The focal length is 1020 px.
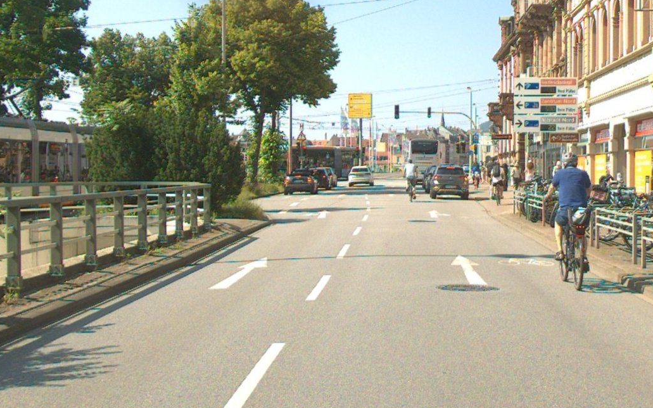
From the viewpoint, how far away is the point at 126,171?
3080cm

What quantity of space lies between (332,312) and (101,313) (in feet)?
10.1

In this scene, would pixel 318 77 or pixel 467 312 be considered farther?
pixel 318 77

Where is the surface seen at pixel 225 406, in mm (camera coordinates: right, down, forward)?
(-677, 1299, 7046)

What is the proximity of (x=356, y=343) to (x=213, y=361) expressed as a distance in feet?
4.41

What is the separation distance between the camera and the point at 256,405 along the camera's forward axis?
7064mm

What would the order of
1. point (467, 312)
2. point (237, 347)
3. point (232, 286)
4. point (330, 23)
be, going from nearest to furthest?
point (237, 347) < point (467, 312) < point (232, 286) < point (330, 23)

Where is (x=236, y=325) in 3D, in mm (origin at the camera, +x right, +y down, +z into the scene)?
(-930, 1199, 10854)

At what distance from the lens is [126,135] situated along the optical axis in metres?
30.9

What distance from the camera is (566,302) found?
1213cm

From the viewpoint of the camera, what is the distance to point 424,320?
1077cm

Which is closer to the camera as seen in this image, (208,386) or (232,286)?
(208,386)

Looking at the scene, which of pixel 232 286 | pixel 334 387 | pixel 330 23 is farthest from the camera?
pixel 330 23

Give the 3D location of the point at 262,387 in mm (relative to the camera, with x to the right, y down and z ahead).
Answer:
(-464, 1277, 7624)

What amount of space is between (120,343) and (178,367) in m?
1.74

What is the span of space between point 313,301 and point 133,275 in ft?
13.6

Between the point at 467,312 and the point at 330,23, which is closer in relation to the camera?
the point at 467,312

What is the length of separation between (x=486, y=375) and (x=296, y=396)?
1.51 m

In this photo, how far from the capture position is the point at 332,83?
6870cm

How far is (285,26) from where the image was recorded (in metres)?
57.2

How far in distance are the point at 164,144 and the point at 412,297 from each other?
19.3m

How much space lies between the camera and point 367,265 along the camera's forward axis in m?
16.8

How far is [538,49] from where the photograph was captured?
197 ft
